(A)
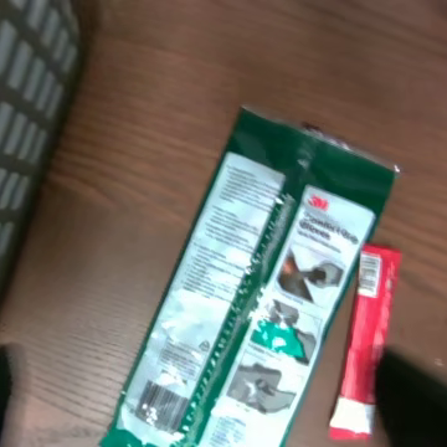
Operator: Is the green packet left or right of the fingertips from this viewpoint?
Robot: right
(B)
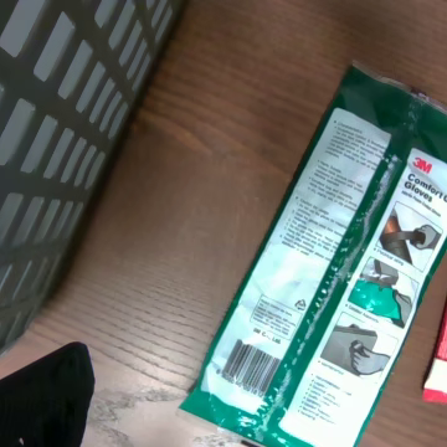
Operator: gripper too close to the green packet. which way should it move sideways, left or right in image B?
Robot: left
